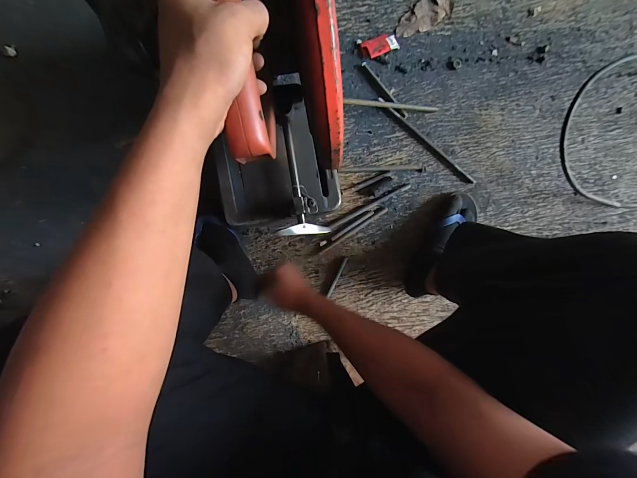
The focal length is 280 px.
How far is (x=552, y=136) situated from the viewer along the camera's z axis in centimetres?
68.5

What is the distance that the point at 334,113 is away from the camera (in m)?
0.30

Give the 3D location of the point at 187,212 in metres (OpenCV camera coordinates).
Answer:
(-0.091, -0.018, 0.197)

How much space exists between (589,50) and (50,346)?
3.540 ft

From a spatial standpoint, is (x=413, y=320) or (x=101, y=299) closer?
(x=101, y=299)

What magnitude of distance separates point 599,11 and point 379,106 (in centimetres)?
58.1

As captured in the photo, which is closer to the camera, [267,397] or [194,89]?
[194,89]

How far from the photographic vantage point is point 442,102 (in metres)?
0.68

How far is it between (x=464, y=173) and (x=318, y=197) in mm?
362

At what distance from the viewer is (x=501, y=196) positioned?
0.69 meters

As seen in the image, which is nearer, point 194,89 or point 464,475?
point 194,89

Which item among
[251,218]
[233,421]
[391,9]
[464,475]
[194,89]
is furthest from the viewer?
[391,9]

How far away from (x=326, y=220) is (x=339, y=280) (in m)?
0.15

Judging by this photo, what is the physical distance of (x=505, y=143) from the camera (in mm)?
683

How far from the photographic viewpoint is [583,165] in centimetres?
69.0

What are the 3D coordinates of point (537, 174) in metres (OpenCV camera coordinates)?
(0.528, -0.156, 0.685)

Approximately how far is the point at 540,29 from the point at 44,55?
1159mm

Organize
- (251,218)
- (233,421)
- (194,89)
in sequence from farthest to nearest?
(251,218) > (233,421) > (194,89)

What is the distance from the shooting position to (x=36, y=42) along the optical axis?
2.091 feet

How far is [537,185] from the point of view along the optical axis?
687 mm

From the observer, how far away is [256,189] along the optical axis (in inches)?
24.01

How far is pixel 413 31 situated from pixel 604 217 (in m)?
0.64

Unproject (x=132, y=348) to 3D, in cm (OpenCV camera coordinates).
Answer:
(-10.8, 6.4, 16.5)
